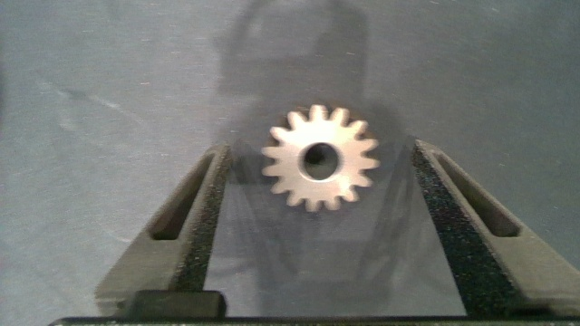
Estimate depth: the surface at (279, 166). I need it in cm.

The depth is 12 cm.

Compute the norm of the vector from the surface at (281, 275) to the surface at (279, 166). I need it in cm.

Close to 7 cm.

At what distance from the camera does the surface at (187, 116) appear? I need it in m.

I'd estimate 0.13 m.

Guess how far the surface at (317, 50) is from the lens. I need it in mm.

About 119 mm from the camera.

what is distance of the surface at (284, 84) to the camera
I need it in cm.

That's 12 cm.

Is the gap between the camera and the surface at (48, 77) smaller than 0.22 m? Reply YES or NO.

YES.

